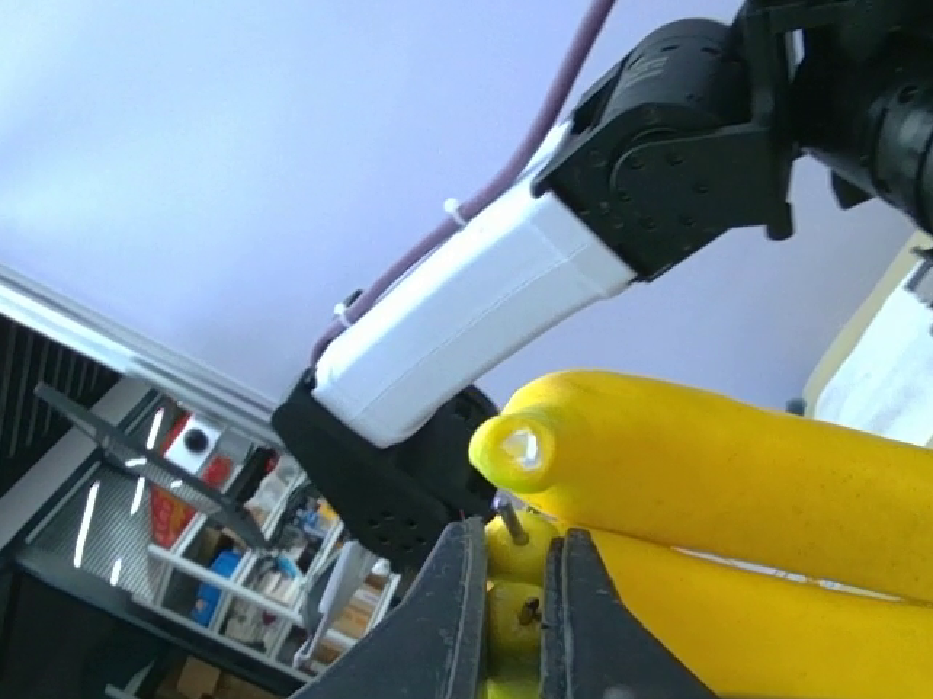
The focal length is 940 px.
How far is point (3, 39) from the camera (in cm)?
75.1
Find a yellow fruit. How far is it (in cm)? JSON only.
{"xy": [656, 461], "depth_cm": 15.2}
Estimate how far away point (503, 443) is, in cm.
15.2
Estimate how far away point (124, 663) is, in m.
5.21
